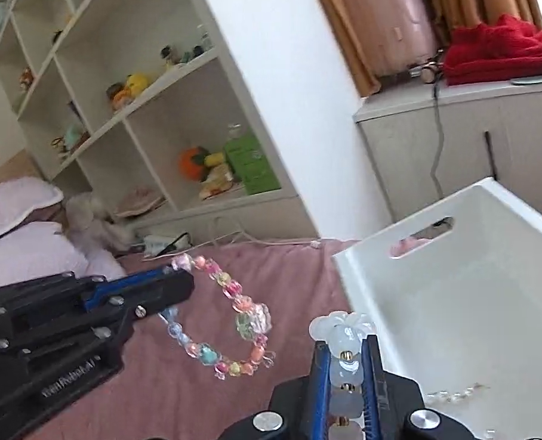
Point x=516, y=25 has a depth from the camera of 0.693 meters.
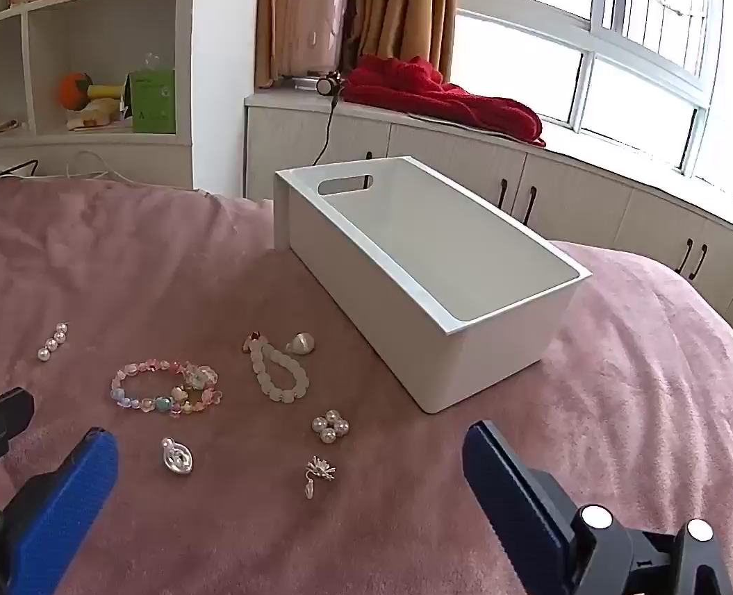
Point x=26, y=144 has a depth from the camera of 0.646 meters.
